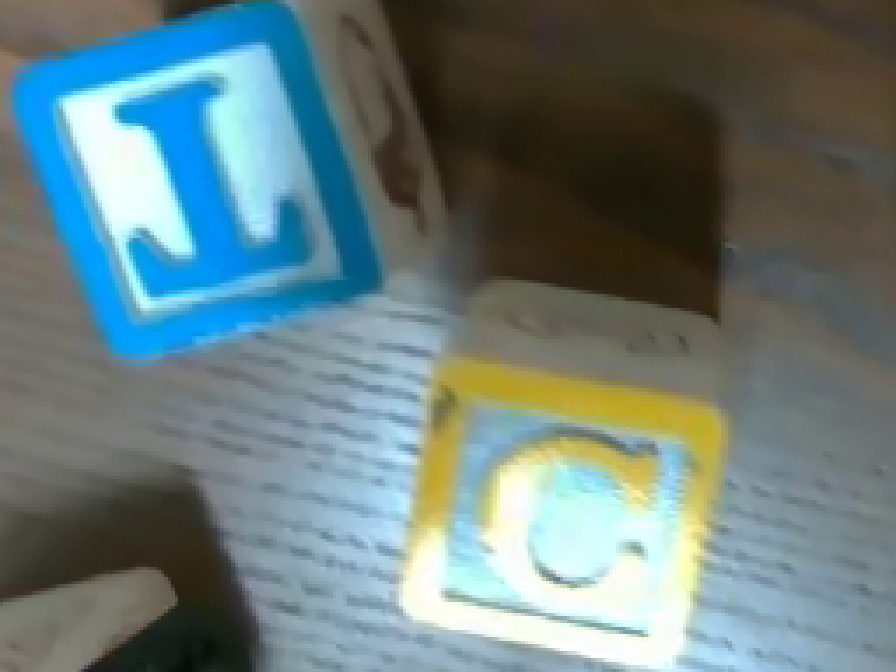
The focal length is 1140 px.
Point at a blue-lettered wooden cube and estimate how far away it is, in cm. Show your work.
Pixel: (229, 134)
Edge pixels: (187, 17), (280, 318)
Size in pixels = √((280 − 187)² + (318 − 17)²) = 315 px
Actual size ≈ 3.0 cm
Distance from the camera = focal length × actual size / size in pixels = 1140 × 3.0 / 315 = 10.9 cm
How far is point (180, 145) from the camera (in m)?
0.107
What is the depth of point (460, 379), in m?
0.112
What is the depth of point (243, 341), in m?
0.145
